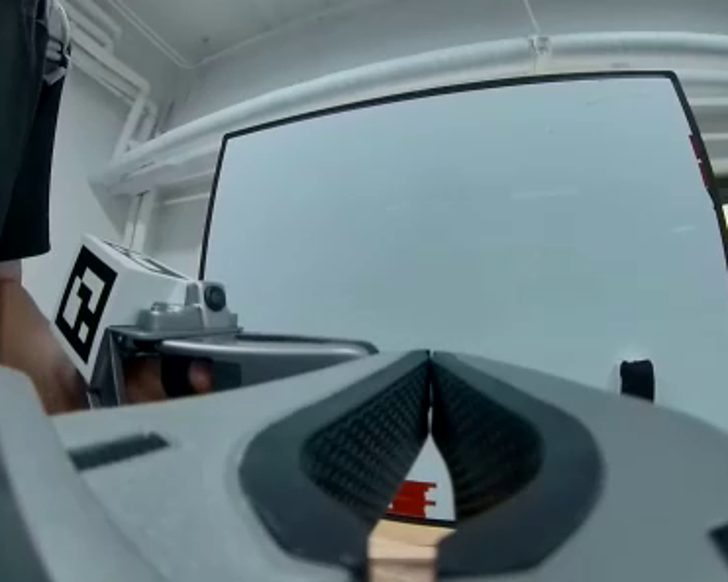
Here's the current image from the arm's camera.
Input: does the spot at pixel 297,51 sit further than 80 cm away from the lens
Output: Yes.
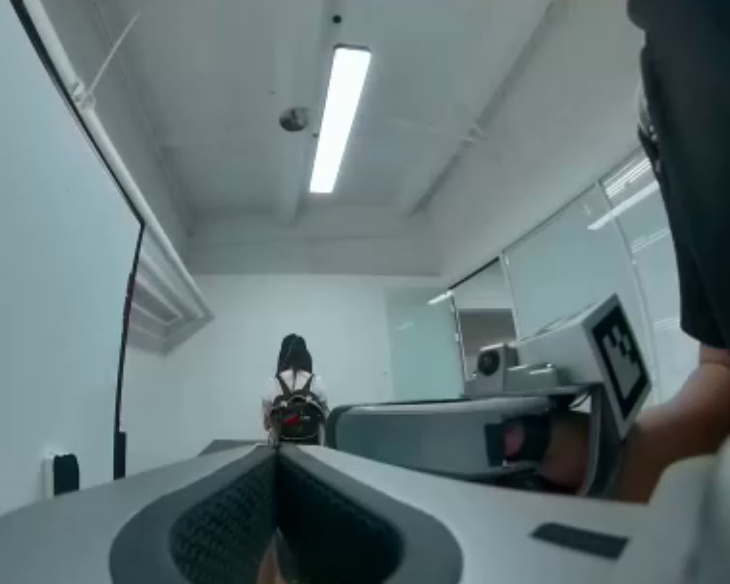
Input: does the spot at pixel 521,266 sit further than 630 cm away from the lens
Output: No.
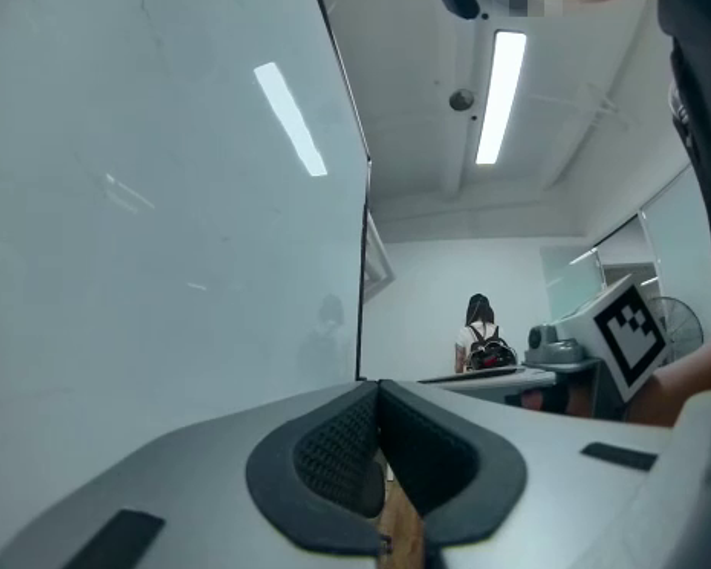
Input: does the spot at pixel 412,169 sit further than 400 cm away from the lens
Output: No.
